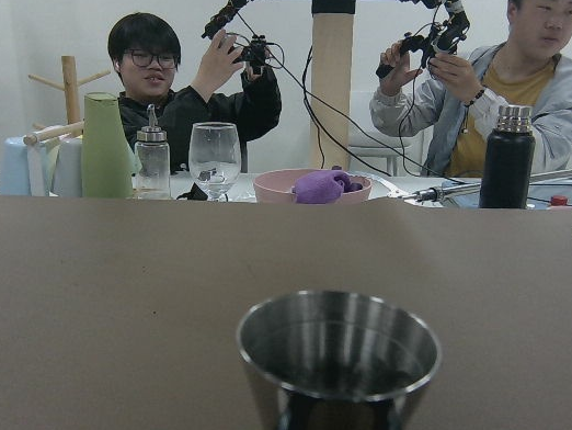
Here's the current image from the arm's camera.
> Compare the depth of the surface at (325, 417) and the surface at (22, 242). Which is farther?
The surface at (22, 242).
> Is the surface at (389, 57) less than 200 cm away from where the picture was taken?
Yes.
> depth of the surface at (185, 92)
About 135.4 cm.
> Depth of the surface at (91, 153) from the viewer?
About 72.7 cm.
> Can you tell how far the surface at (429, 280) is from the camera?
About 44.1 cm.
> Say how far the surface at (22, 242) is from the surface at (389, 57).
About 112.9 cm.
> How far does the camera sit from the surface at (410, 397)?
About 17.9 cm.
